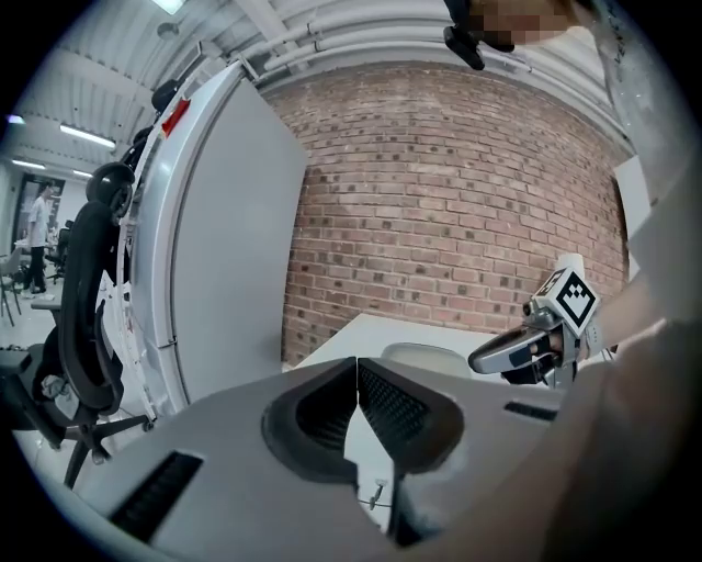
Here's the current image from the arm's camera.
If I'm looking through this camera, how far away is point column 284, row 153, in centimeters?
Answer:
About 55.4 cm
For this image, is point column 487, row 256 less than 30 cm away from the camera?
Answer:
No
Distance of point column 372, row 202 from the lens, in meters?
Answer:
About 0.701 m
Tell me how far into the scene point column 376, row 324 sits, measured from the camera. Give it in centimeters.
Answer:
About 58.6 cm
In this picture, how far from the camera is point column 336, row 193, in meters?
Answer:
About 0.745 m
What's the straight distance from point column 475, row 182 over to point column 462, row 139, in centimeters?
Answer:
About 25.3 cm
